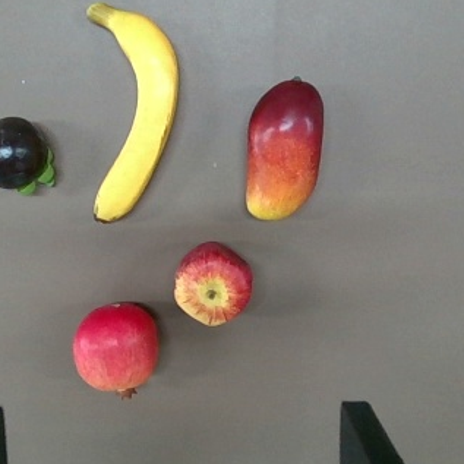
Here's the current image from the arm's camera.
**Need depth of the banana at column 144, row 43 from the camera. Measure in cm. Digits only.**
47.8

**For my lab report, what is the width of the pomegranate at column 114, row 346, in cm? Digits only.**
7.3

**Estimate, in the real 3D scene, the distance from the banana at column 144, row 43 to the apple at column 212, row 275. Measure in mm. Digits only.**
205

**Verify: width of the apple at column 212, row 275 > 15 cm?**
No

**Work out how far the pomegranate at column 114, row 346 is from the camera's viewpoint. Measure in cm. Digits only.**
49.1

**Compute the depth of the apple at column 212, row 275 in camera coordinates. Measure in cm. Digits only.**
48.0

